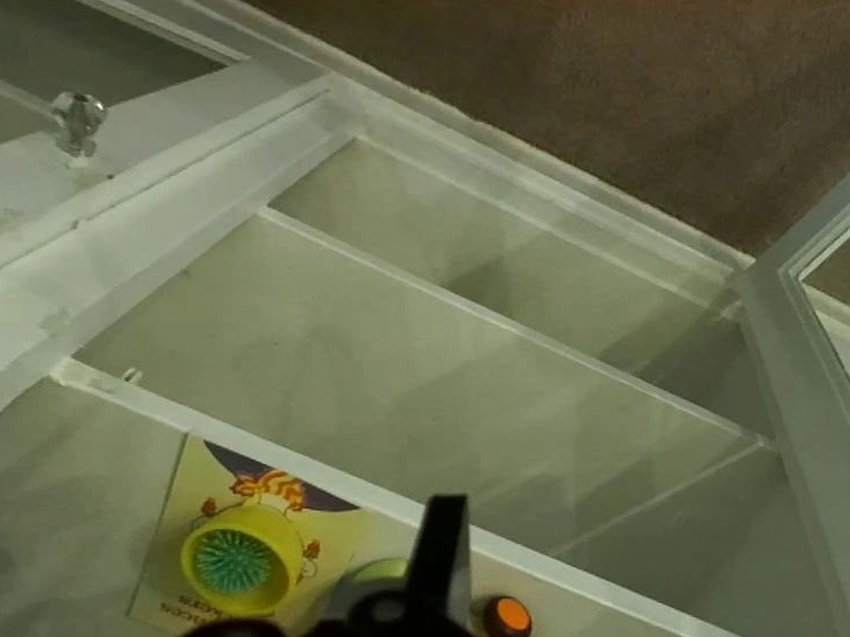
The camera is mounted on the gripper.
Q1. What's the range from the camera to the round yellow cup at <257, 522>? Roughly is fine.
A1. I'd say 0.43 m.

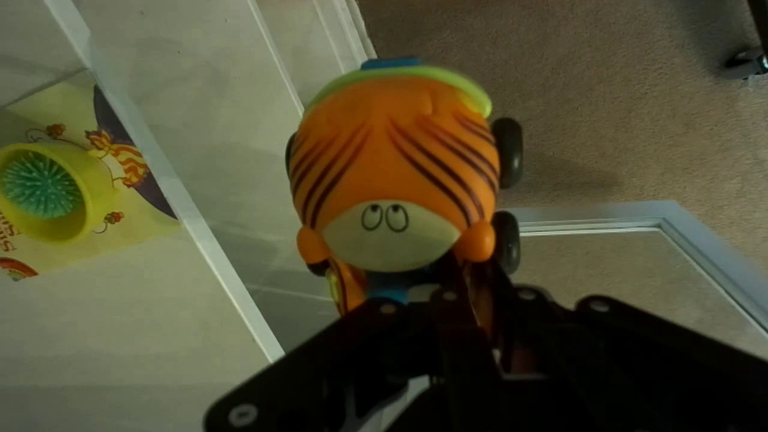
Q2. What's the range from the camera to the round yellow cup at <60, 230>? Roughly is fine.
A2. I'd say 0.25 m.

